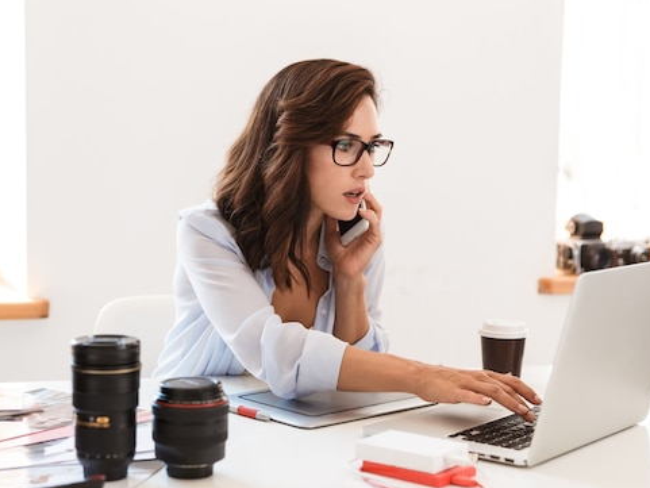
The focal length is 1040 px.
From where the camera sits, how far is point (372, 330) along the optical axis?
2.04 m

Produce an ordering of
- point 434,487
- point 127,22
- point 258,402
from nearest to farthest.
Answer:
point 434,487
point 258,402
point 127,22

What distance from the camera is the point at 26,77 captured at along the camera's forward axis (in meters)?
2.58

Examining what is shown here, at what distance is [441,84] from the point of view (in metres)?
3.00

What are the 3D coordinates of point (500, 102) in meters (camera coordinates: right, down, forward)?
(0.51, -0.41, 3.06)

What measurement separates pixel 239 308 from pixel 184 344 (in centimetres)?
24

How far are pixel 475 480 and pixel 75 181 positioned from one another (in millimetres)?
1713

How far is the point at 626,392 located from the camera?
1.48 meters

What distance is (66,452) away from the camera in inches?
50.6

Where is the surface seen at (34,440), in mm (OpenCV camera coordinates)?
(-379, 255, 1339)

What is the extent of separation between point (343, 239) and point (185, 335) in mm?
358

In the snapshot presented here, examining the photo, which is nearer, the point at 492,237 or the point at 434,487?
the point at 434,487

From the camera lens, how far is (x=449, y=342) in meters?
3.08

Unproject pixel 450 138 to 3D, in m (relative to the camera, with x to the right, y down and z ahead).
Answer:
(0.36, -0.30, 3.02)

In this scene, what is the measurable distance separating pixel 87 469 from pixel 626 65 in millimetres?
2639

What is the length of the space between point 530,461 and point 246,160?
939 millimetres

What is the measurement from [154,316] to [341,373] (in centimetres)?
63

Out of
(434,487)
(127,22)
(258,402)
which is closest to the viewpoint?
(434,487)

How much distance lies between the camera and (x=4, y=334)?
2.65 meters

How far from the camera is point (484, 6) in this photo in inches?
119

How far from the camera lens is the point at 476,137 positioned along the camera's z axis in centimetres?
304

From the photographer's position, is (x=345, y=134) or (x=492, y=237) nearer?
(x=345, y=134)

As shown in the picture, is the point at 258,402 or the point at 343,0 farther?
the point at 343,0
